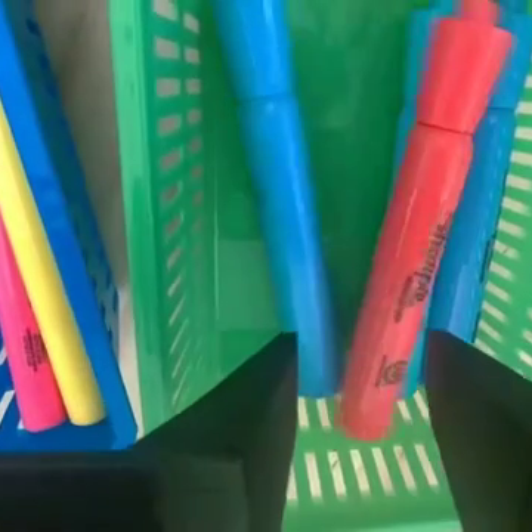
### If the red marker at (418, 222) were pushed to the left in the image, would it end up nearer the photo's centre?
yes

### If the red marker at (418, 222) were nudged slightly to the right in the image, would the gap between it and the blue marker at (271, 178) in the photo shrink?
no

